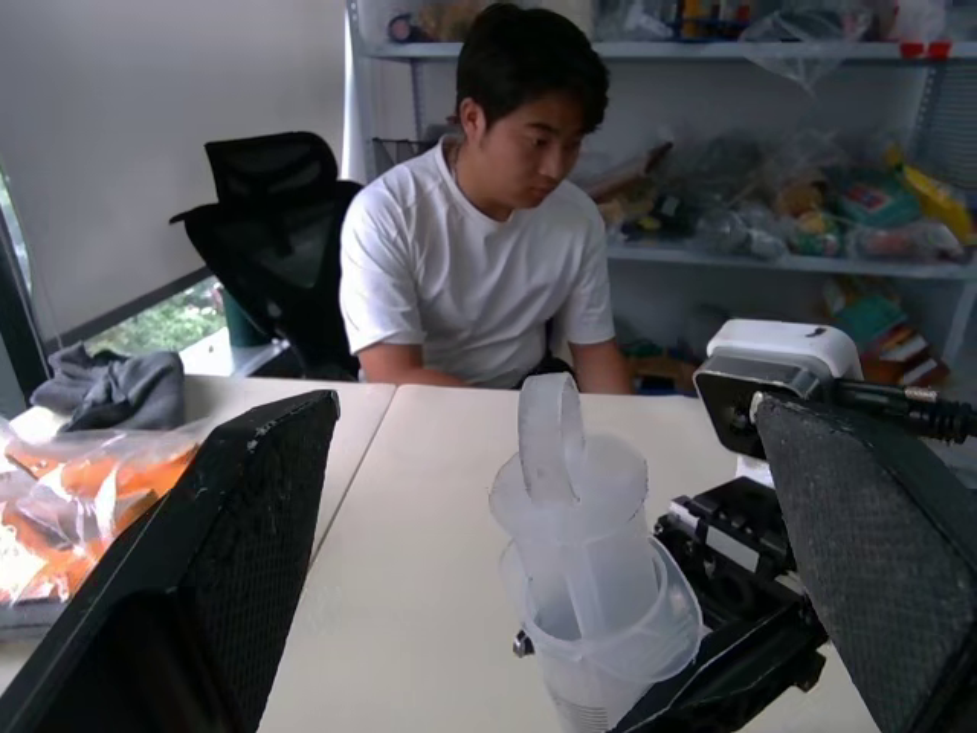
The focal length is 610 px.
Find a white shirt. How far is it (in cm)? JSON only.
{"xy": [443, 278], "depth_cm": 94.8}
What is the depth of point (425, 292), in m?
0.951
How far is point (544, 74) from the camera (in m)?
0.757
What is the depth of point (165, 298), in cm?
118.4
